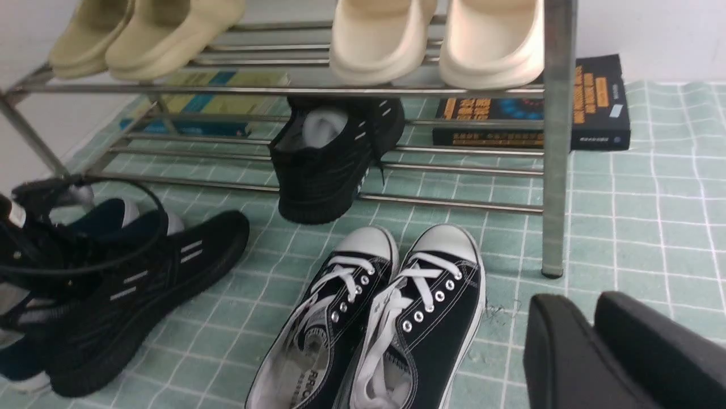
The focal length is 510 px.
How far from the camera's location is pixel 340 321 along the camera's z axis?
0.479 metres

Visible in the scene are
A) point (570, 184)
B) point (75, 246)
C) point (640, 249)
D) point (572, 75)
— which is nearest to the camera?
point (572, 75)

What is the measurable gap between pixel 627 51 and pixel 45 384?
0.920 metres

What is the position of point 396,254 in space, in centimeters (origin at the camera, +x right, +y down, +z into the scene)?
(2.6, 4.6, 58.6)

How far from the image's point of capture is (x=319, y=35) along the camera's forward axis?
0.679 metres

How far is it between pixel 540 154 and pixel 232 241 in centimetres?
42.6

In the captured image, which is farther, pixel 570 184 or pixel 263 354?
pixel 570 184

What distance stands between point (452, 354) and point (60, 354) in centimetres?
38.5

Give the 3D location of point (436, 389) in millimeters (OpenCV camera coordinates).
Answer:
(56, 157, 461)

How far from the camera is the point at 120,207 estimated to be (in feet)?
2.393

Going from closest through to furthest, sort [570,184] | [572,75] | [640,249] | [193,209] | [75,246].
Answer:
[572,75] < [75,246] < [640,249] < [570,184] < [193,209]

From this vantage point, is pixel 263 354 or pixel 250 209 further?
pixel 250 209

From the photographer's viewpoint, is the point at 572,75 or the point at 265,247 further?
the point at 265,247

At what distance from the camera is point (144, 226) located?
0.686 m

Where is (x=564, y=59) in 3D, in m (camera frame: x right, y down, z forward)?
(0.142, -0.115, 0.386)

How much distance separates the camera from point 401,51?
1.589 feet

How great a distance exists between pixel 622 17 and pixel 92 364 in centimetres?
84.2

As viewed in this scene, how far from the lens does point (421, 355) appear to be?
468mm

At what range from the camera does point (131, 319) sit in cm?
53.8

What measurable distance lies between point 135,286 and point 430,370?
31.7cm

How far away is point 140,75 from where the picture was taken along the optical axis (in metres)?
0.602

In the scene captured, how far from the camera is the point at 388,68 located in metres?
0.485

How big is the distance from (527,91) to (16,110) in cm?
67.0
